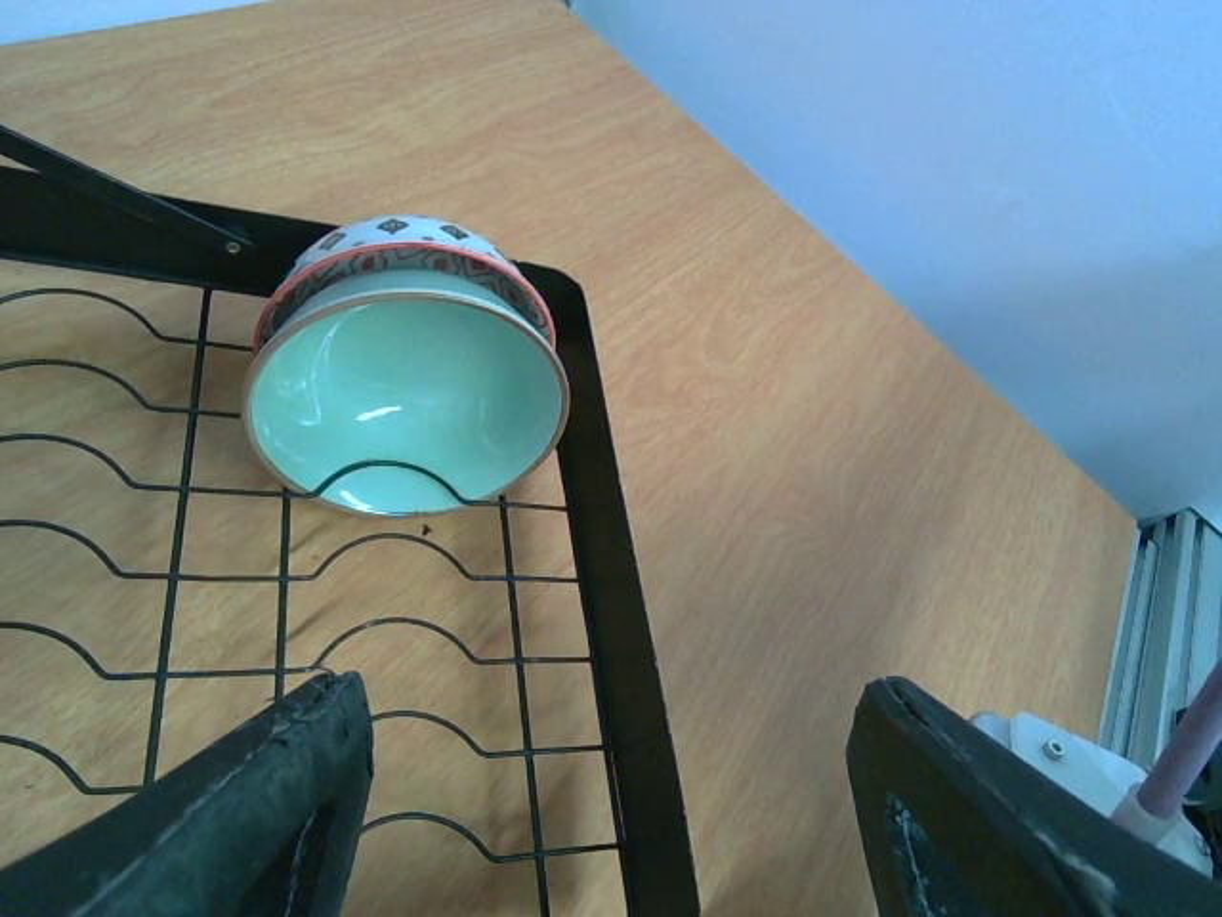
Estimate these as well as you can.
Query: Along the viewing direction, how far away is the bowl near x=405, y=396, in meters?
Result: 0.32 meters
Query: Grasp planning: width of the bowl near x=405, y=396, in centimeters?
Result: 12 centimeters
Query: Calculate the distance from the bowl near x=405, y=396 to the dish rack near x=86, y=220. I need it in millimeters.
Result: 143 millimeters
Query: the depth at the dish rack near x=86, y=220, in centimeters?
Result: 30 centimeters
